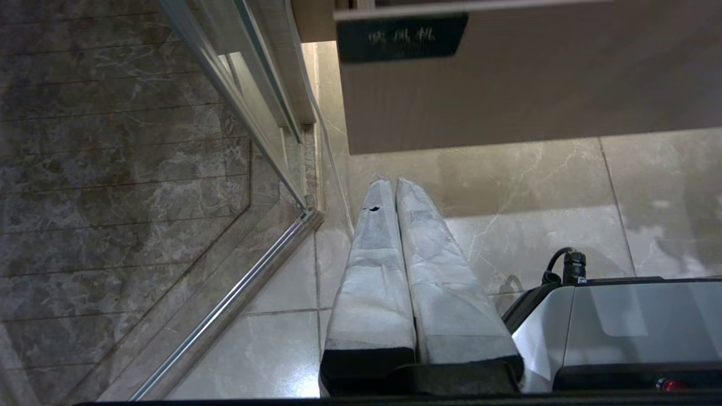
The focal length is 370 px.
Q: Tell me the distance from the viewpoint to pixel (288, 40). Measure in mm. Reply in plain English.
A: From the viewpoint of this photo, pixel (288, 40) is 396mm away.
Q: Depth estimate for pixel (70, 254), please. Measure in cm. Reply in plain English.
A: Pixel (70, 254) is at a depth of 53.4cm.
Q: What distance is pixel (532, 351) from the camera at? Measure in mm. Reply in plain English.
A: The estimated depth of pixel (532, 351) from the camera is 322mm.
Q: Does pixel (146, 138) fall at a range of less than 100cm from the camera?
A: Yes
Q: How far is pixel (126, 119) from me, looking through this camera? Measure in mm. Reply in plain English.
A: The range from the camera to pixel (126, 119) is 590mm.
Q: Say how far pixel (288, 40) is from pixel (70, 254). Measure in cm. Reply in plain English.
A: The 3D distance between pixel (288, 40) and pixel (70, 254) comes to 44.6cm.
